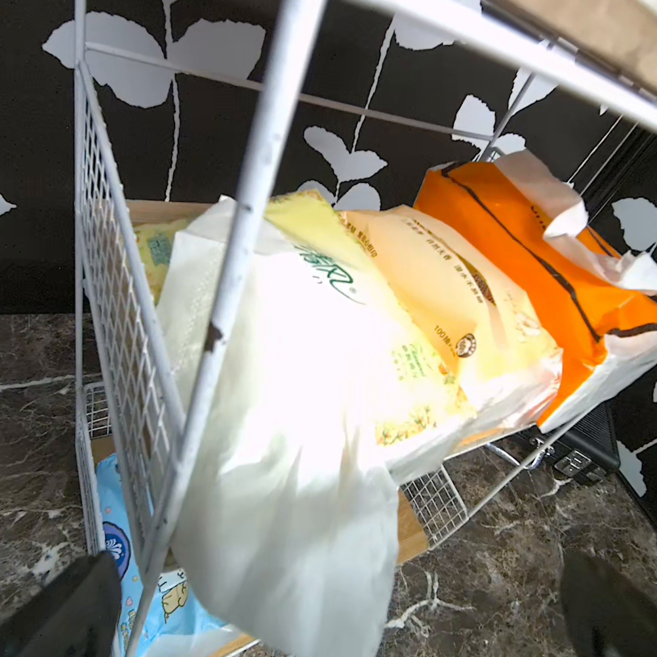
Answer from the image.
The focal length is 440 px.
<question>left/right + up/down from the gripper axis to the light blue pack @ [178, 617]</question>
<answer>You'd move 4.4 inches to the left and 8.1 inches down.</answer>
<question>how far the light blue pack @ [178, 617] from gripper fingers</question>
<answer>The gap is 10.3 inches.</answer>
